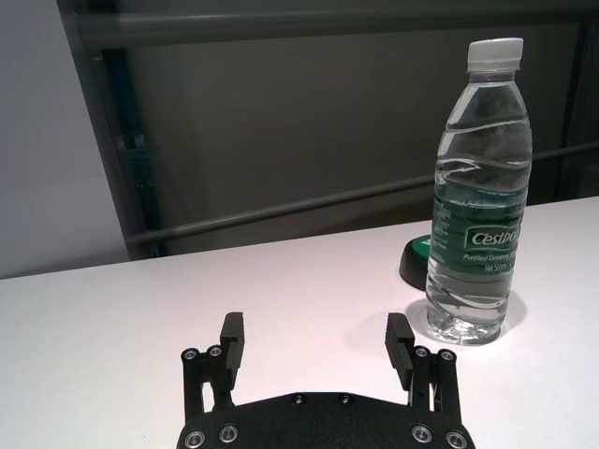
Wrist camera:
pixel x=364, y=355 distance from viewpoint ... 299 millimeters
nearest to cam (pixel x=51, y=413|pixel x=21, y=212) ... pixel x=51, y=413
proximity winner pixel x=372, y=320 vs pixel x=328, y=88 ... pixel x=372, y=320
